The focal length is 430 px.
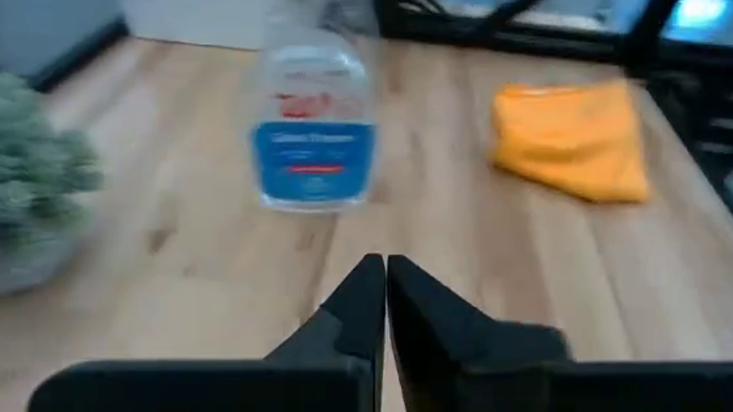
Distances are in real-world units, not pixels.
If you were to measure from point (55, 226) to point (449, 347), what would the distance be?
0.285 metres

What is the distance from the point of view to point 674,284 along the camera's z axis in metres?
0.365

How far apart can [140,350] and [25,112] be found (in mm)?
176

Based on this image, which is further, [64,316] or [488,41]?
[488,41]

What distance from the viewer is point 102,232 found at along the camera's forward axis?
35.1 centimetres

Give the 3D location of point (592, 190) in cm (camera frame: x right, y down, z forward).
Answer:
(22.1, -1.5, 42.4)

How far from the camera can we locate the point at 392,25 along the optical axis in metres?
0.645

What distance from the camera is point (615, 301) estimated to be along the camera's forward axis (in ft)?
1.142

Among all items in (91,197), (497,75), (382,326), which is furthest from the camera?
(497,75)

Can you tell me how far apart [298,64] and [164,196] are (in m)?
0.195

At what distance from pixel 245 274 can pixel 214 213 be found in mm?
78

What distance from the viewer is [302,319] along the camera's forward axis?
1.022 feet

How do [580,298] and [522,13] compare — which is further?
[522,13]

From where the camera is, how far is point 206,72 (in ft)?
1.828

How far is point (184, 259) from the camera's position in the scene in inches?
13.36

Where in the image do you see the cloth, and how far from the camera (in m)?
(572, 143), 0.435 m

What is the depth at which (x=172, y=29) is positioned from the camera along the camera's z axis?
0.565m

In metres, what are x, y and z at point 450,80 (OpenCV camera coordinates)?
(0.116, -0.175, 0.596)
